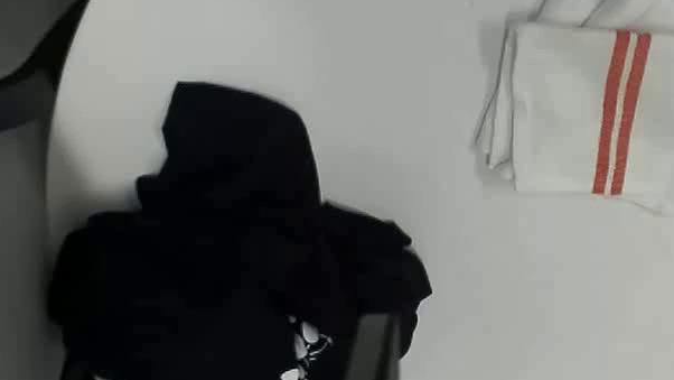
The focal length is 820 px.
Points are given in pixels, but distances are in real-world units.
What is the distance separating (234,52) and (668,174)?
0.348 m

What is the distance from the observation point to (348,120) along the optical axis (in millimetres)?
640

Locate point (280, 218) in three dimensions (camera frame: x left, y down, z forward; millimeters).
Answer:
(40, 21, 622)

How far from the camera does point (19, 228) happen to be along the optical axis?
24.59 inches

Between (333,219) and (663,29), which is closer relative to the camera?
(663,29)

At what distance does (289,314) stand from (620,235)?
0.285 meters

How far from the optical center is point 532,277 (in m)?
0.700

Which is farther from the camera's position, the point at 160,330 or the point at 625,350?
the point at 625,350

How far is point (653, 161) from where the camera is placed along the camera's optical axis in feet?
2.056

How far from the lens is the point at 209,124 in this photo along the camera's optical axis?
627 mm

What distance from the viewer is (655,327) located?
720 mm

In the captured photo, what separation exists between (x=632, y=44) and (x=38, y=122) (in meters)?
0.435

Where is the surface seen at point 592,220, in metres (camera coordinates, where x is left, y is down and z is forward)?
(-0.214, 0.025, 0.668)

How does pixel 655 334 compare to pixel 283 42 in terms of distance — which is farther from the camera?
pixel 655 334

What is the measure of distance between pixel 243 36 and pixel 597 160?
0.282m

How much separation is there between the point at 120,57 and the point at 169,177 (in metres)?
0.092

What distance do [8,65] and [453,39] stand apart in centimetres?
30.1

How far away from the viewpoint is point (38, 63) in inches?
24.82

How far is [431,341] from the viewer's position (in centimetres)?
74.0

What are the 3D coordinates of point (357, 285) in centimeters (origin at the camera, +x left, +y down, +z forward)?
(-1.7, 7.4, 63.8)

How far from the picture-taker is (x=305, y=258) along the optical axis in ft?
2.029
